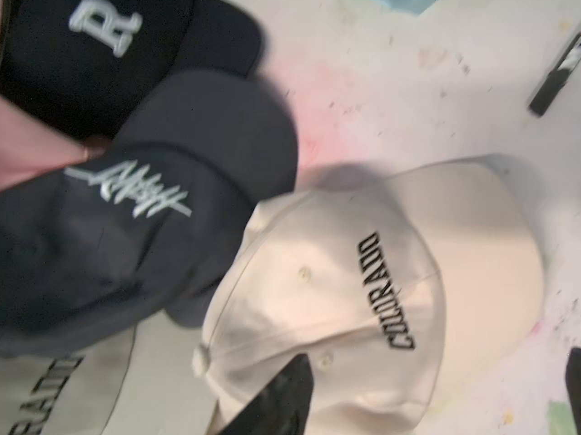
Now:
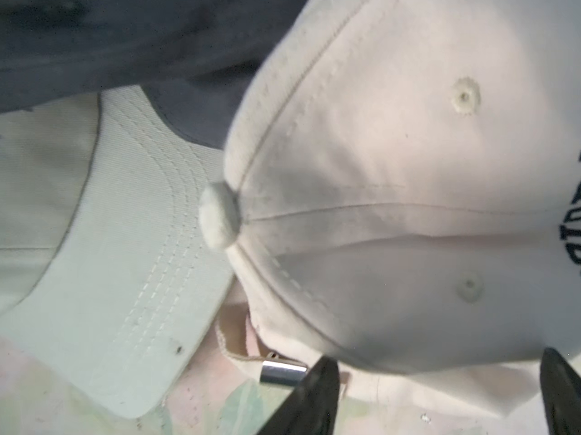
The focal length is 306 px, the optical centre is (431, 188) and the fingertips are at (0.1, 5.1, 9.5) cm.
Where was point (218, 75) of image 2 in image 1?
[201, 292]
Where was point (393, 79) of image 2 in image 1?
[273, 275]
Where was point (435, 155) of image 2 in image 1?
[299, 303]
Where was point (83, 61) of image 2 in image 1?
[140, 308]
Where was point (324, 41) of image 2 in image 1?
[241, 272]
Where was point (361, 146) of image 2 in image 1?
[266, 308]
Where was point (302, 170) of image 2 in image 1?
[238, 328]
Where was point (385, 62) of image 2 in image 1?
[268, 270]
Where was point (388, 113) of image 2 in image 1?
[274, 290]
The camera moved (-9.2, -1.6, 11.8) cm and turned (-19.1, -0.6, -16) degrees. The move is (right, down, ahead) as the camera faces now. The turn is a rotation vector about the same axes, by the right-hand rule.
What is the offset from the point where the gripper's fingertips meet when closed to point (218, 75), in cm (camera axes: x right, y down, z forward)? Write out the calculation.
Match in image 1: (201, 292)
Lens distortion: small, but non-square pixels can throw off triangulation
Depth by eye: about 11.6 cm
Right of the camera: about -8.1 cm
Down from the camera: about -4.0 cm
Offset = (right, down, depth) - fingertips = (-8.1, -4.0, 11.6) - (0.1, 5.1, 9.5) = (-8.2, -9.1, 2.1) cm
Between the fingers? no
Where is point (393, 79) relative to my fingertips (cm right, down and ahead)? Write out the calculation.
Match in image 1: (273, 275)
Lens distortion: small
Without the rotation = (273, 275) rotated by (19.1, 0.6, 16) degrees = (276, 127)
Parallax in x = 276 - 393 = -117 px
Pixels from centre = 276 - 431 = -155 px
Depth = (focal length * move right - pixels from centre * move ahead) / parallax = (306 * (-9.2) - (-155) * 11.8) / (-117) = (-2815.2 - (-1829)) / (-117) = -986.2 / (-117) = 8.4 cm
Right of the camera: about -1.1 cm
Down from the camera: about -2.8 cm
Offset = (right, down, depth) - fingertips = (-1.1, -2.8, 8.4) - (0.1, 5.1, 9.5) = (-1.2, -7.9, -1.1) cm
Between the fingers? no
